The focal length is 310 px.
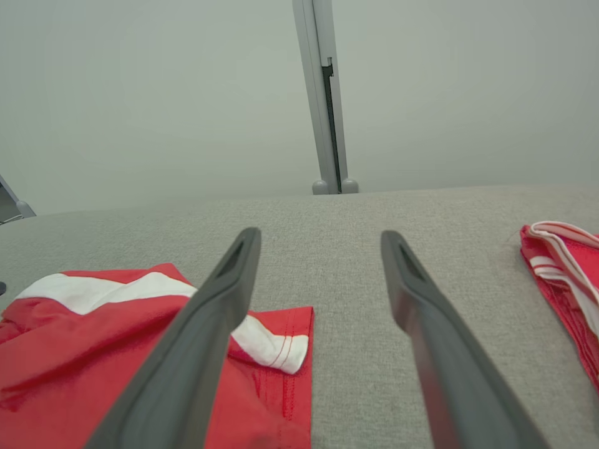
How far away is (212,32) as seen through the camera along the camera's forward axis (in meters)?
0.599

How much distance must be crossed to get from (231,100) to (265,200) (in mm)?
330

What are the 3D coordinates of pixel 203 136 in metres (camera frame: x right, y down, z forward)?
(-0.225, -0.207, 0.733)

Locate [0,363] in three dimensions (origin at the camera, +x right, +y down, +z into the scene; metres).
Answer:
(-0.194, 0.091, 0.204)

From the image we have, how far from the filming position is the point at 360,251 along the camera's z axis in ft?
1.001

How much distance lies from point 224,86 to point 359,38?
293 mm

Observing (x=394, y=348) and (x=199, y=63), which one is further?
(x=199, y=63)

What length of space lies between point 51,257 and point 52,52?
1.838ft

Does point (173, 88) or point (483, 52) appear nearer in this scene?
point (483, 52)

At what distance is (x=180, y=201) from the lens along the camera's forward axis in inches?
33.55

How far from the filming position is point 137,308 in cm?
21.6

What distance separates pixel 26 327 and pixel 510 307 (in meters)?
0.372

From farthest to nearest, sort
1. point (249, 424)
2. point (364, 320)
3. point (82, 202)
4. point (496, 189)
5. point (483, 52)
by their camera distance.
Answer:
1. point (82, 202)
2. point (483, 52)
3. point (496, 189)
4. point (364, 320)
5. point (249, 424)

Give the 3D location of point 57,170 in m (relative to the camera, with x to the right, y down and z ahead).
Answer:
(-0.684, -0.153, 0.897)

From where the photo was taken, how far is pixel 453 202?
1.184ft

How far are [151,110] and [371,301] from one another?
702 mm

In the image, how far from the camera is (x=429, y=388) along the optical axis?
2.54 inches

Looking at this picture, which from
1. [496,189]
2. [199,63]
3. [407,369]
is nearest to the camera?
[407,369]

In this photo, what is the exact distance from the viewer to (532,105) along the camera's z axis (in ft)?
1.761

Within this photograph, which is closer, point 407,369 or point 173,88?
point 407,369

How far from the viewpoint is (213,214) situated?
44.3 centimetres

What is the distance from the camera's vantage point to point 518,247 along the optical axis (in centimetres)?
27.3

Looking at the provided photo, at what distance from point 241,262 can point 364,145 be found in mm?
618
